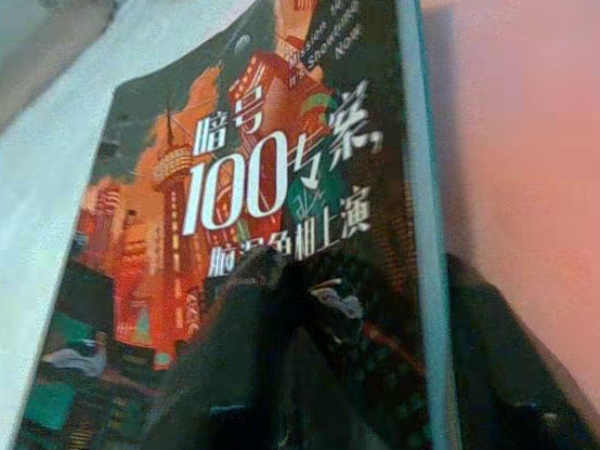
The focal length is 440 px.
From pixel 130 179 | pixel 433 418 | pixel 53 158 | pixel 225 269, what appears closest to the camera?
pixel 433 418

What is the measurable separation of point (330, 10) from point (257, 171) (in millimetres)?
49

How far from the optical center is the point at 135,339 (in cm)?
13.9

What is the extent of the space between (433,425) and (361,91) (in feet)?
0.232

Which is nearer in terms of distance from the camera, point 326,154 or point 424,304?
point 424,304

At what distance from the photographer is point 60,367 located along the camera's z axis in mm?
150

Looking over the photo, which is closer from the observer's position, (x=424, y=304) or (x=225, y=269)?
(x=424, y=304)

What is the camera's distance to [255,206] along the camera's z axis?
0.127 m

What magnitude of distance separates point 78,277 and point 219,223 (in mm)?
77

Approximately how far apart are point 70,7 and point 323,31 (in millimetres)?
1130

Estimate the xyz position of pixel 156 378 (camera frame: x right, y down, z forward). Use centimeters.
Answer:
(-4.2, 4.4, 12.8)

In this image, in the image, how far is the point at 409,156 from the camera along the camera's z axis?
83mm

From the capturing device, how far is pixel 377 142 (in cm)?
9.1

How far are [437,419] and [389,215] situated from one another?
0.035 meters

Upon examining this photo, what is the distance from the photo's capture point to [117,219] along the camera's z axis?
17.3 centimetres

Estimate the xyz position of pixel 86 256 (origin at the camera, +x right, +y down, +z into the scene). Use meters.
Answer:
(-0.084, 0.013, 0.176)

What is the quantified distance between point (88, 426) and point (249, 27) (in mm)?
146

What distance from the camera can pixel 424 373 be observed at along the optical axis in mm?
71

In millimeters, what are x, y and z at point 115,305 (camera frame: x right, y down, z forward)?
(-63, 28, 153)

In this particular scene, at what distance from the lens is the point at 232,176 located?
0.141 meters

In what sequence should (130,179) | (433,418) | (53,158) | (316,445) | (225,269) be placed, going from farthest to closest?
(53,158)
(130,179)
(225,269)
(316,445)
(433,418)

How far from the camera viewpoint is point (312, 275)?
3.85 inches

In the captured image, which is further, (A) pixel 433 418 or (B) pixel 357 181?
(B) pixel 357 181
